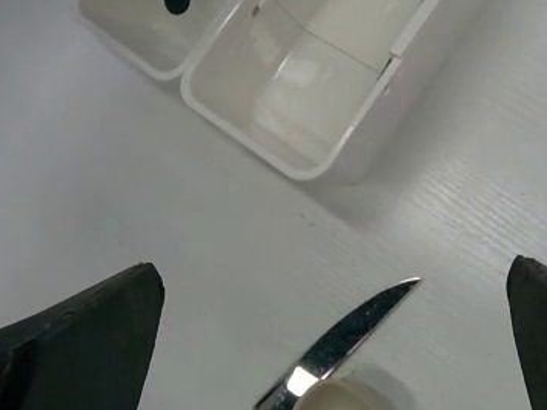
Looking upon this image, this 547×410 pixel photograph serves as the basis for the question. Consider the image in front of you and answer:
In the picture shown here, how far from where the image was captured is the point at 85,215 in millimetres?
405

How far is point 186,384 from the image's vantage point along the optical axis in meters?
0.350

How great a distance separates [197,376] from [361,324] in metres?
0.100

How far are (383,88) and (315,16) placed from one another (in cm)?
10.4

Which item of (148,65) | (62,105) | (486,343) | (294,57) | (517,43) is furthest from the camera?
(62,105)

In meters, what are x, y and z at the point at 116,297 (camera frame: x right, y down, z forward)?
(-0.031, 0.019, 0.128)

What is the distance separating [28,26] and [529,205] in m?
0.373

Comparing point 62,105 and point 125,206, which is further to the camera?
point 62,105

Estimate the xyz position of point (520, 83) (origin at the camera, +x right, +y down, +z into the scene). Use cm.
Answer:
(12.8, -6.3, 30.1)

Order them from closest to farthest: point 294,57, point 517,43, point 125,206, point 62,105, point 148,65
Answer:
point 517,43 → point 148,65 → point 294,57 → point 125,206 → point 62,105

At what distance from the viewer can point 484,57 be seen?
12.30 inches

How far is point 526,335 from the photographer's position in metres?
0.129

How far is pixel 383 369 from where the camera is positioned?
304 mm

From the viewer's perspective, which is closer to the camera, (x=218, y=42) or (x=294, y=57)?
(x=218, y=42)

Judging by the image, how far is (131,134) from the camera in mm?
403

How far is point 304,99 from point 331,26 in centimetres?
4.5

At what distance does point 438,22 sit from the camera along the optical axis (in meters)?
0.281

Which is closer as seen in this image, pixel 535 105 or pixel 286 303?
pixel 535 105

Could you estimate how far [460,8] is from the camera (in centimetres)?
29.3

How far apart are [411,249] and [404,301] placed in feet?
0.089

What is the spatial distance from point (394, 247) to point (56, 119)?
25.4 centimetres

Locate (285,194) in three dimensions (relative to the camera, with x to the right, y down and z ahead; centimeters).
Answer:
(0.7, -0.6, 34.7)

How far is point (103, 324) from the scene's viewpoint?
0.122 meters
